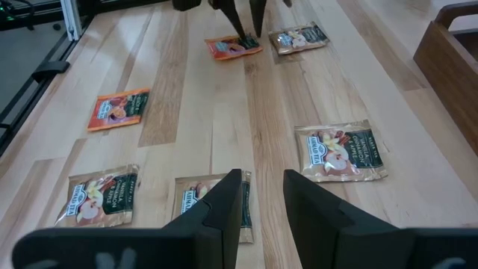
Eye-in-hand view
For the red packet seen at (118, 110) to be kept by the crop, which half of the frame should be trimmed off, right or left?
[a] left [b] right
b
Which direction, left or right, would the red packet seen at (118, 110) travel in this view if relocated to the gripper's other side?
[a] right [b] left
a
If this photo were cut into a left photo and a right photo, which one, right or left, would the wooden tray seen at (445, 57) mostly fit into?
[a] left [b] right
b
